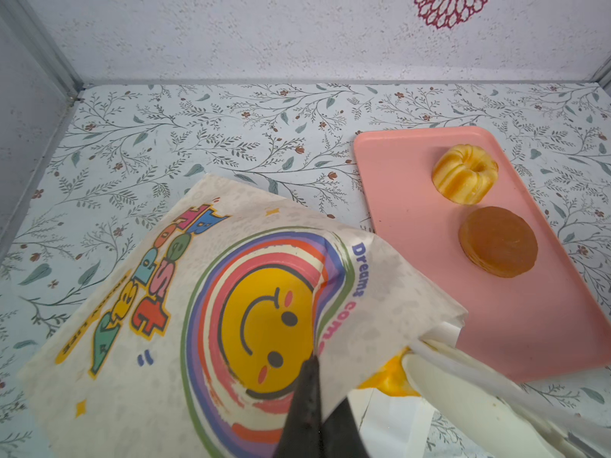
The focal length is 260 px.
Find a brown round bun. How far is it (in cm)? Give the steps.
Position in the image: (497, 236)
Edge pixels: (483, 268), (515, 215)
Size in the image = √((515 − 483)² + (268 − 215)²) = 62 px
Physical size ≈ 8.4 cm
Distance from the camera = focal length × physical size ÷ size in the image = 260 × 8.4 ÷ 62 = 35.2 cm
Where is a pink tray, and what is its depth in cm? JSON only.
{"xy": [537, 331], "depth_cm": 32.6}
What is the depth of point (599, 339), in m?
0.327
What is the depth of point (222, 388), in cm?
10.8
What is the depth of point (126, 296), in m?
0.182
